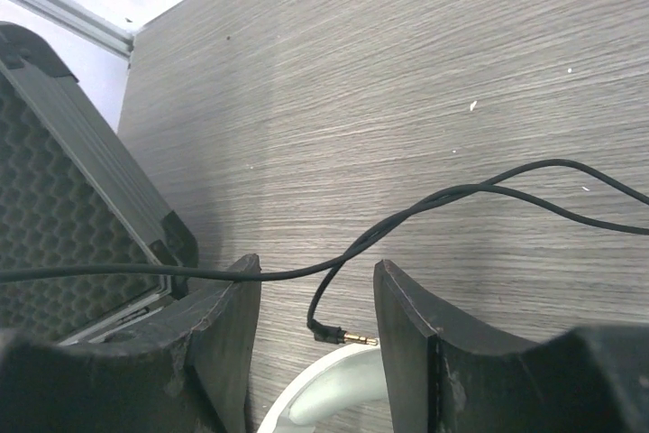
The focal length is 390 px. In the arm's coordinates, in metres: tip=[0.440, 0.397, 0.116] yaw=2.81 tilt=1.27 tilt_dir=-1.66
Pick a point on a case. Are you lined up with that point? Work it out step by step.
Case: at (56, 203)
Where the gripper would land if lowered vertically: (422, 294)
Offset right in the image ~ -0.258 m
Offset up in the image ~ 0.083 m
Image right, in the arm's axes = (cos(yaw), sin(yaw)) = (cos(2.81), sin(2.81)) = (-0.946, 0.326)
Image up, in the arm's axes = (-sin(yaw), cos(yaw)) = (-0.326, -0.946)
Move = offset right * image right + offset up * image up = -0.258 * (-0.946, 0.326) + 0.083 * (-0.326, -0.946) = (0.217, -0.163) m
Goal = tip + move = (0.440, 0.397) + (0.217, -0.163) = (0.657, 0.234) m
Length of the move = sqrt(0.217**2 + (-0.163)**2) = 0.271 m
Lined up (within 0.02 m)? 0.271 >= 0.02, so no
